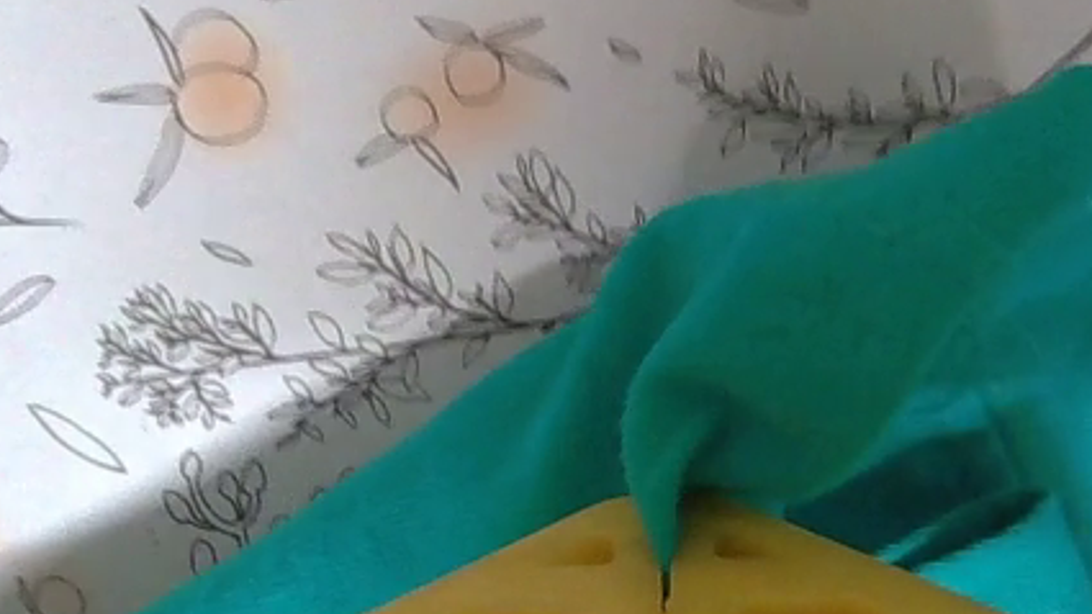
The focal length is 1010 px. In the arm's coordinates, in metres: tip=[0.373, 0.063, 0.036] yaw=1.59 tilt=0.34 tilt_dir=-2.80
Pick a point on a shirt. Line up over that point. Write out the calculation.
Shirt: at (849, 304)
Spot straight below the gripper: (682, 446)
Gap right in the image: about 0.018 m
Gap up in the image: about 0.021 m
Image right, in the arm's axes = (cos(yaw), sin(yaw)) = (cos(1.59), sin(1.59)) = (-0.019, 1.000)
Image up, in the arm's axes = (-sin(yaw), cos(yaw)) = (-1.000, -0.019)
Move = gap right * image right + gap up * image up = 0.018 * (-0.019, 1.000) + 0.021 * (-1.000, -0.019) = (-0.021, 0.018) m
Goal = tip + move = (0.373, 0.063) + (-0.021, 0.018) = (0.352, 0.081) m
Length of the move = sqrt((-0.021)^2 + 0.018^2) = 0.028 m
Lined up to begin with (within 0.02 m)? 0.028 >= 0.02, so no
